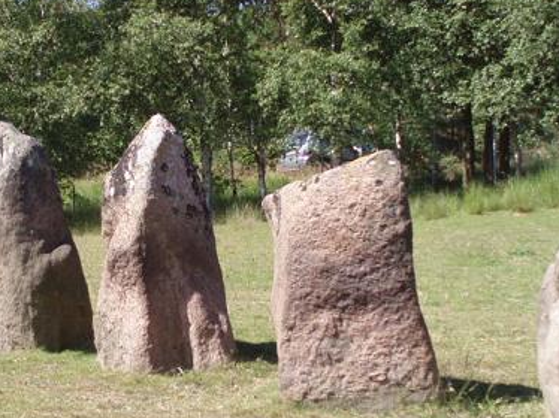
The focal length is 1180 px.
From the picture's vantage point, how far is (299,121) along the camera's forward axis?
97.1 ft

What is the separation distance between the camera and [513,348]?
458 inches

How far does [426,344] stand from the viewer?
887cm

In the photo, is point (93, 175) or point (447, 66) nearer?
point (447, 66)

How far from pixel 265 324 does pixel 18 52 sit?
60.4 feet

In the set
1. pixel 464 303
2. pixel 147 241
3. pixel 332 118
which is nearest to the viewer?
pixel 147 241

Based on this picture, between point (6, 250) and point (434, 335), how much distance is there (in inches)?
179

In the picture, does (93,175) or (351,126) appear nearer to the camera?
(351,126)

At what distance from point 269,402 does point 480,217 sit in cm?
1669

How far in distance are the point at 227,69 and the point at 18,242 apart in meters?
19.7

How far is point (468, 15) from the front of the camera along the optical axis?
96.8 ft

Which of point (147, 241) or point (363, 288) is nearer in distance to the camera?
point (363, 288)

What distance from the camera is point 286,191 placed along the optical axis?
9195mm

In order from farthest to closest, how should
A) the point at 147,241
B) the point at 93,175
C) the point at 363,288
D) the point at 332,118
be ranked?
the point at 93,175 → the point at 332,118 → the point at 147,241 → the point at 363,288

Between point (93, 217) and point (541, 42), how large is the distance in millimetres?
11972

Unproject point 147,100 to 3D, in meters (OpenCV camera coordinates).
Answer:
(-3.46, -2.84, 30.82)

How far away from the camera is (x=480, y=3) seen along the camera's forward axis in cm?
2974

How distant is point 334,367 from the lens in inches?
349

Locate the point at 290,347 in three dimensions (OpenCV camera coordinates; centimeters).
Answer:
(8, 105, 898)

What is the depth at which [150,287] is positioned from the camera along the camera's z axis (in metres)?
10.8

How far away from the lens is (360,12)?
30.7m

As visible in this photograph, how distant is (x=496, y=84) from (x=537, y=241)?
8.71 metres

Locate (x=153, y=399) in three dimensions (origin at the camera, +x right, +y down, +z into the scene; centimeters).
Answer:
(-104, 157, 967)
